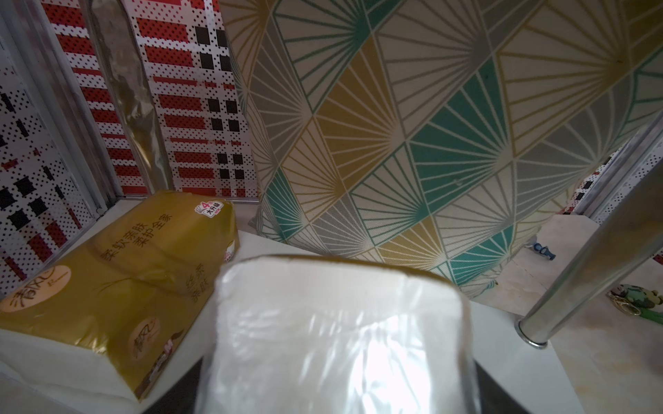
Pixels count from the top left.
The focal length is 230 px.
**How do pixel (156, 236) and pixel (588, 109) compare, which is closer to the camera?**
Pixel (588, 109)

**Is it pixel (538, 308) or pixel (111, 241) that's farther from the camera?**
Pixel (538, 308)

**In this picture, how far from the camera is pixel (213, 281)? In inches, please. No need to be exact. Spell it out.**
Nine inches

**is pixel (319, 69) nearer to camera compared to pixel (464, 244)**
Yep

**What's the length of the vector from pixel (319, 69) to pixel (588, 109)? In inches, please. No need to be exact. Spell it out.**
Seven inches

